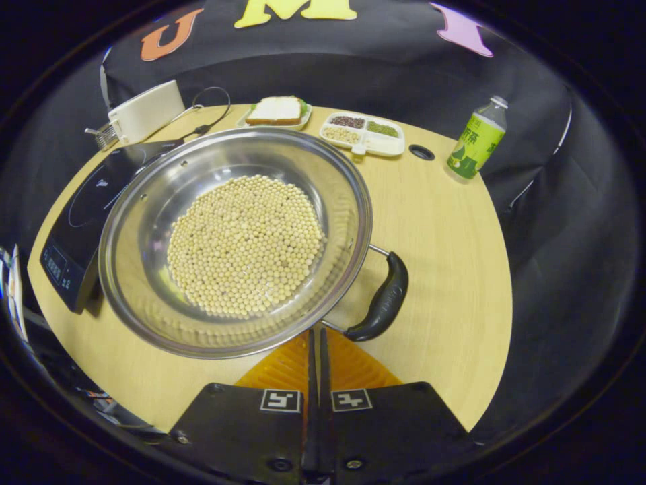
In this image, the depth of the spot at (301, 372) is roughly 8.7 centimetres.
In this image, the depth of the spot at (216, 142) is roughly 20.8 centimetres.
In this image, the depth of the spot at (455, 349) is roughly 17.9 centimetres.
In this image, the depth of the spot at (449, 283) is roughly 22.3 centimetres.
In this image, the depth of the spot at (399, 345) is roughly 18.4 centimetres.
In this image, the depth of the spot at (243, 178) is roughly 23.6 centimetres.
